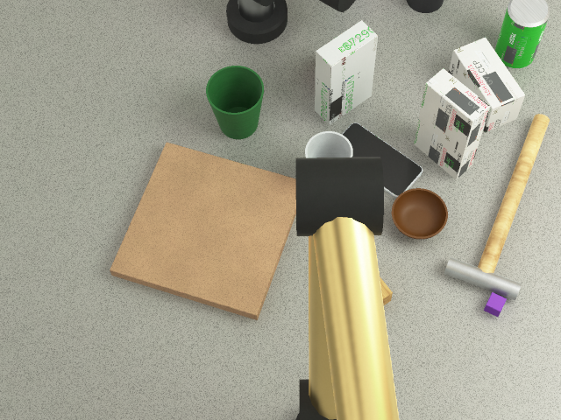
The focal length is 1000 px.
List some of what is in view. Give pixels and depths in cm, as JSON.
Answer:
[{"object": "cup", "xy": [236, 98], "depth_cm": 162.2}, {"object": "hammer", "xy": [503, 222], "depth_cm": 151.3}]

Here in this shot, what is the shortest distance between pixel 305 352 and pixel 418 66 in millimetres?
532

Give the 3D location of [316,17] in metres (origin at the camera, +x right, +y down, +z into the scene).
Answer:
(0.061, -0.331, 1.721)

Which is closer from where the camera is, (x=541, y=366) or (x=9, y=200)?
(x=541, y=366)

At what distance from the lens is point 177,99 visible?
1654 millimetres

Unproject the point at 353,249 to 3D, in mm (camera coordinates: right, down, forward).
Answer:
(69, 38, 947)

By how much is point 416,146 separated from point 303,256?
263mm

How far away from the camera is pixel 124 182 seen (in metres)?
1.59

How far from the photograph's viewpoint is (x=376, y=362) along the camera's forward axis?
0.94 metres

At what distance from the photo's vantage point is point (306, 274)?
1510 mm

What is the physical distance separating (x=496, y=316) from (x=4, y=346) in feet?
2.37

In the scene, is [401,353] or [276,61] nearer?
[401,353]

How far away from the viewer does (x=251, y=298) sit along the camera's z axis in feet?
4.83

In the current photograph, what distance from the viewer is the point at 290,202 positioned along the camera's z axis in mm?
1540

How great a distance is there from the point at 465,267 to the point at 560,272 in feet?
0.49

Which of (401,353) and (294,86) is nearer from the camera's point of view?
(401,353)

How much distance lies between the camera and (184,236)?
1.52 m

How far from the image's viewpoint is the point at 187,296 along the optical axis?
148.6 cm
